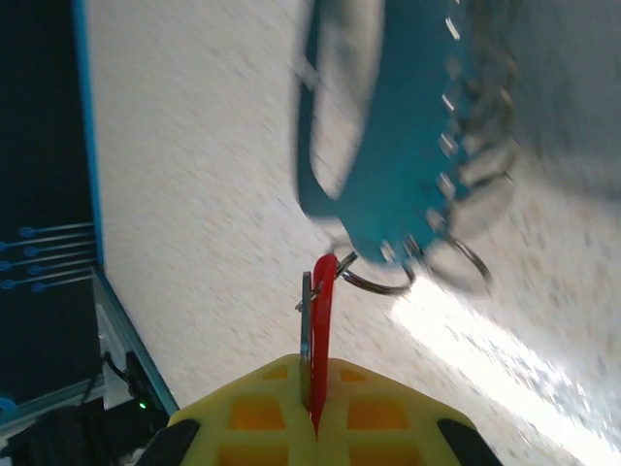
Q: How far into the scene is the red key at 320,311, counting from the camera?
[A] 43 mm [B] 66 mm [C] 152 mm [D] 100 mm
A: [B]
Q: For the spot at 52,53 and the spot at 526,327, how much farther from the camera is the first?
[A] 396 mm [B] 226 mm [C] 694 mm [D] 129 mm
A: [A]
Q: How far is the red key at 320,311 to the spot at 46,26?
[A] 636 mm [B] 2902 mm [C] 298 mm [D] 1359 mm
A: [A]
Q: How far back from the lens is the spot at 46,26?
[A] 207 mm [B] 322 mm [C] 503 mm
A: [C]
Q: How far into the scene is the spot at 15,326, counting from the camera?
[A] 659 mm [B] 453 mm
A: [A]
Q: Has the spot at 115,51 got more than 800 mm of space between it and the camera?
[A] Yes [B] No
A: [B]
